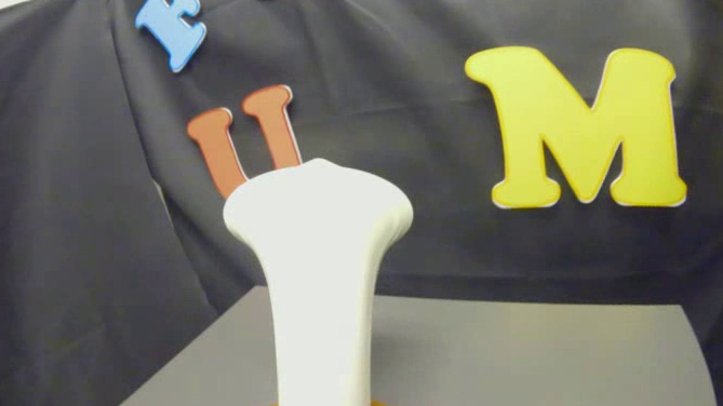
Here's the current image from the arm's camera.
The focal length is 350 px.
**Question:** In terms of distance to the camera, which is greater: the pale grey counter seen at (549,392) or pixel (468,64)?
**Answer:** Pixel (468,64).

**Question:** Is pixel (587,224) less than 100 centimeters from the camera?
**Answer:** Yes.

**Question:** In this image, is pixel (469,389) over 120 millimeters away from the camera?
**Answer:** Yes.

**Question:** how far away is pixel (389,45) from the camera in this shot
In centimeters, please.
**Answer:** Approx. 53.4 centimeters.

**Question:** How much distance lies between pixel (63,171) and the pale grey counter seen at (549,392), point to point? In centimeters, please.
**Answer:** Approx. 88.9 centimeters.

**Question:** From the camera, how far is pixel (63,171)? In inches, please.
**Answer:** Approx. 21.6 inches.

